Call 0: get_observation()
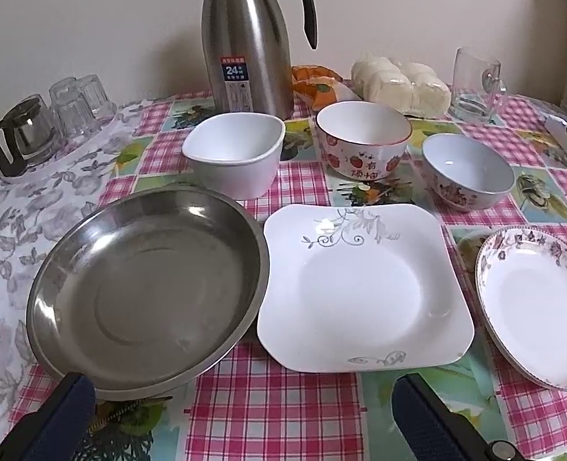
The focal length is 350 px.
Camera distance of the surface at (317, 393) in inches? 9.3 inches.
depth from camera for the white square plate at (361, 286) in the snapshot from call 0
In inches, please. 11.8 inches.
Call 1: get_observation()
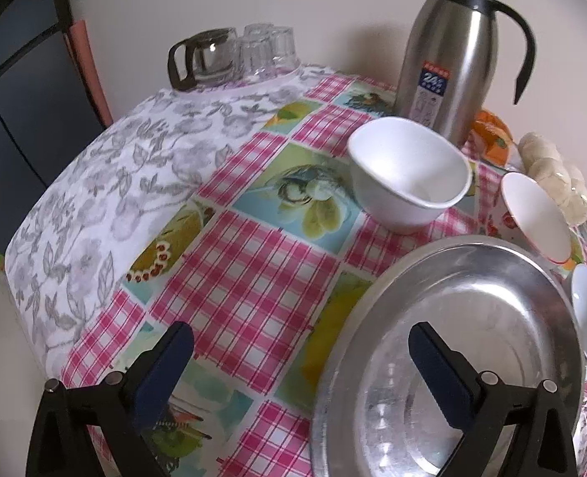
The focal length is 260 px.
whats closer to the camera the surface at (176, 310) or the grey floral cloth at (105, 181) The surface at (176, 310).
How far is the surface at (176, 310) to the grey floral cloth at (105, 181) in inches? 9.7 inches.
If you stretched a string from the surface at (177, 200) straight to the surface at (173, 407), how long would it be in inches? 8.1 inches.
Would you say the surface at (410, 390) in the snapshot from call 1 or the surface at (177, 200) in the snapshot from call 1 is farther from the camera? The surface at (177, 200) in the snapshot from call 1.
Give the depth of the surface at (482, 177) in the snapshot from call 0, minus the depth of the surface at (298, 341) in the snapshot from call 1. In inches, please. 8.0 inches.
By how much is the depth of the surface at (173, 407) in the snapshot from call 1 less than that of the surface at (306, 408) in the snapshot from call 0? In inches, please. 3.2 inches.
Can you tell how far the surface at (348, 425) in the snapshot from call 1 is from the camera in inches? 4.6 inches.
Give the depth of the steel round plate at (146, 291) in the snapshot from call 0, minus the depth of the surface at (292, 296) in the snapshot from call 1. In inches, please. 4.5 inches.
